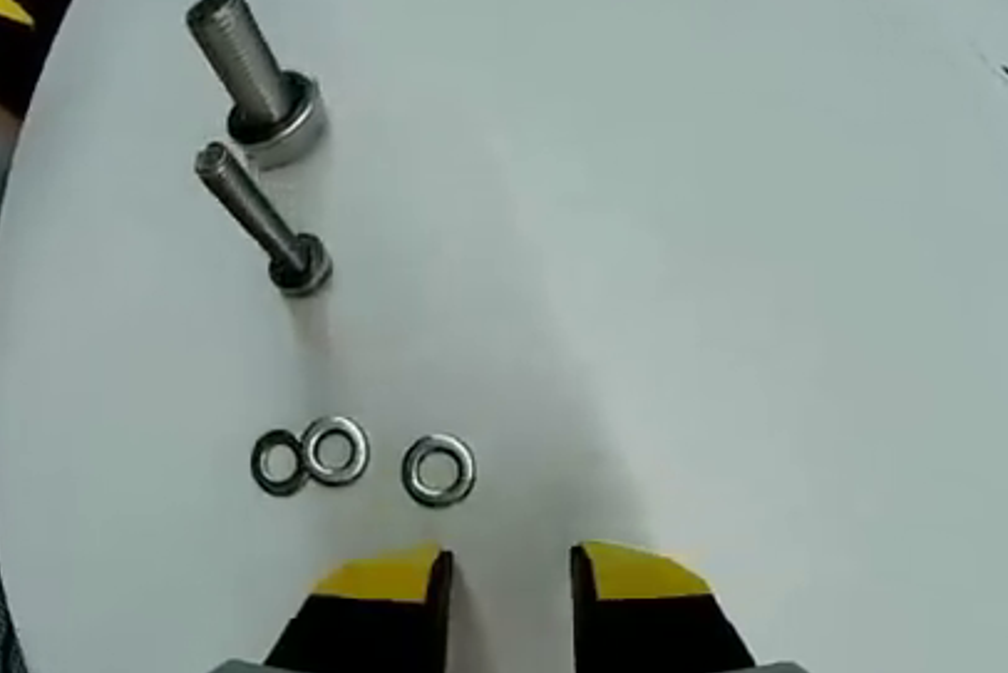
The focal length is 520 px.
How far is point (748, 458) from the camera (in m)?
0.13
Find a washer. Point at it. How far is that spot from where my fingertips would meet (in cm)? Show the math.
Where the fingertips would meet: pixel (530, 532), depth ≈ 12.8 cm
Washer: pixel (433, 445), depth ≈ 13.7 cm
Ahead = object depth - fingertip depth = 13.7 - 12.8 = 0.9 cm
Right of the fingertips ≈ -2.6 cm
Down from the fingertips ≈ -2.1 cm
Straight-line distance = √(ahead² + right² + down²) = √(0.9² + (-2.6)² + (-2.1)²) = 3.5 cm
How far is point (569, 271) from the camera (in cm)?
15.2
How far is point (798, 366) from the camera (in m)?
0.14
